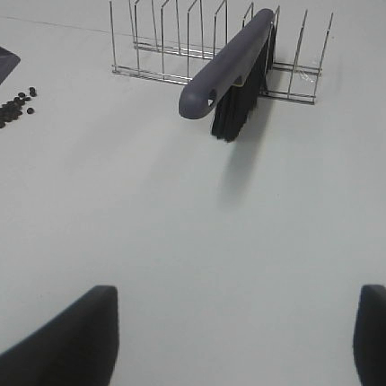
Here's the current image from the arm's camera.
Query: What is the projected distance from the fingertips to the brush @ (232, 72) along the approach direction? Roughly is fine.
Result: Still 0.37 m.
